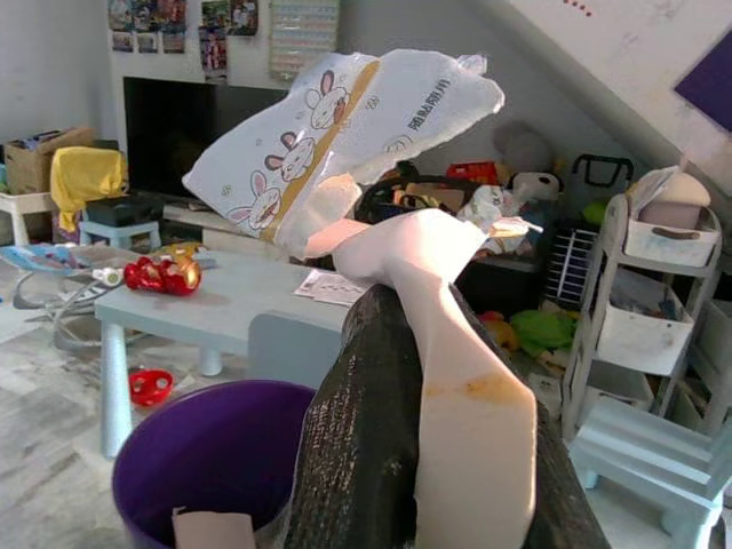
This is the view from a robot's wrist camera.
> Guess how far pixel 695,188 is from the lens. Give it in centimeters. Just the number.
121
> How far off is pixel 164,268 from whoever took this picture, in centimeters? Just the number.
114
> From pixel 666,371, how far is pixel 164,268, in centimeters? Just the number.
133
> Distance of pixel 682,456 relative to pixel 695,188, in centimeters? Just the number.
67
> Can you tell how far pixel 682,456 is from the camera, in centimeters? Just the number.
105
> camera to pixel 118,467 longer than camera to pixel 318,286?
No.
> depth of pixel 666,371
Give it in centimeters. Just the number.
123
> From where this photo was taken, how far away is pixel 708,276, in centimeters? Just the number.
120
